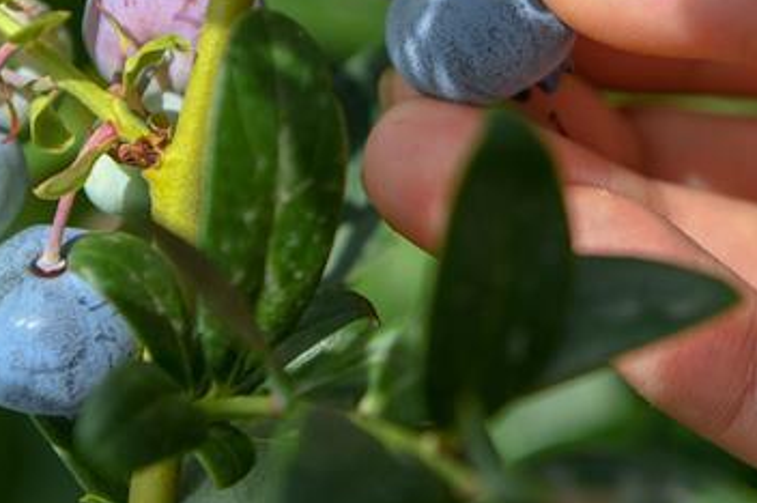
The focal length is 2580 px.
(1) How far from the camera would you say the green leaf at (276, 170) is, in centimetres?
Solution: 19.7 cm
